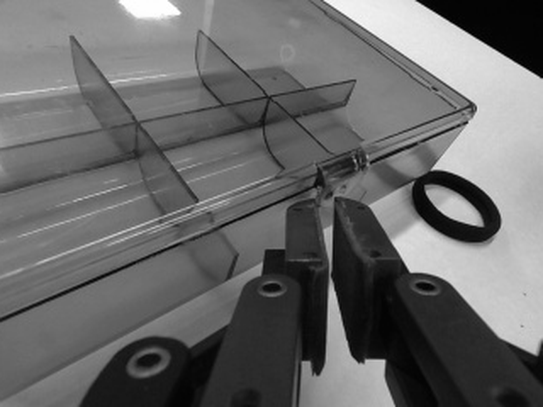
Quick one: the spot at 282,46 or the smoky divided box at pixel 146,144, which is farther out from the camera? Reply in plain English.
When the smoky divided box at pixel 146,144 and the spot at 282,46 are compared by camera distance, the farther is the spot at 282,46.
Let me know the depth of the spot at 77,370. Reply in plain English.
The estimated depth of the spot at 77,370 from the camera is 8.6 centimetres.
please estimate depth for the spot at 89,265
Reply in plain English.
The spot at 89,265 has a depth from the camera of 6.4 centimetres.
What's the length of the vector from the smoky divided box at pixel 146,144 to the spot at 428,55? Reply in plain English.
Measured point to point, the smoky divided box at pixel 146,144 and the spot at 428,55 are 31.0 centimetres apart.
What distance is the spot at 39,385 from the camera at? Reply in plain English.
The spot at 39,385 appears at a camera distance of 8.3 centimetres.
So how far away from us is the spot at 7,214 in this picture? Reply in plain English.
From the viewpoint of this photo, the spot at 7,214 is 12.1 centimetres away.
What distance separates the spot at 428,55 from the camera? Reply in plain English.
The depth of the spot at 428,55 is 33.4 centimetres.
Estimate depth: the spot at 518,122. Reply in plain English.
In camera coordinates, the spot at 518,122 has a depth of 28.5 centimetres.
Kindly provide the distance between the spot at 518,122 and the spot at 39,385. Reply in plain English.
Measured point to point, the spot at 518,122 and the spot at 39,385 are 33.9 centimetres apart.
